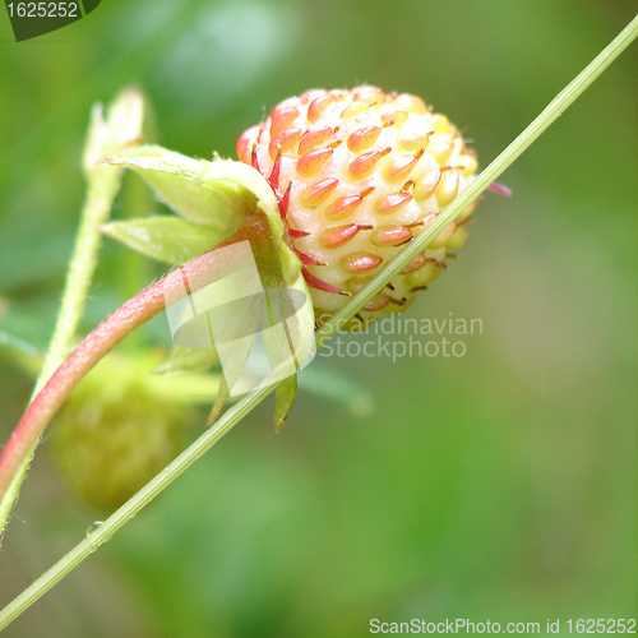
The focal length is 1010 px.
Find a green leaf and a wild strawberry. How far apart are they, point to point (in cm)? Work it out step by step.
Green leaf: at (189, 189), depth: about 4.9 cm
Wild strawberry: at (360, 188), depth: about 4.8 cm
Gap in the image plane: about 0.8 cm
Depth gap = 4.9 - 4.8 = 0.1 cm
Distance = sqrt(gap in the image plane^2 + depth gap^2) = sqrt(0.8^2 + 0.1^2) = 0.8 cm
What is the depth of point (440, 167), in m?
0.05
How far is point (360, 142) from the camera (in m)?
0.05
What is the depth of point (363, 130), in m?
0.05
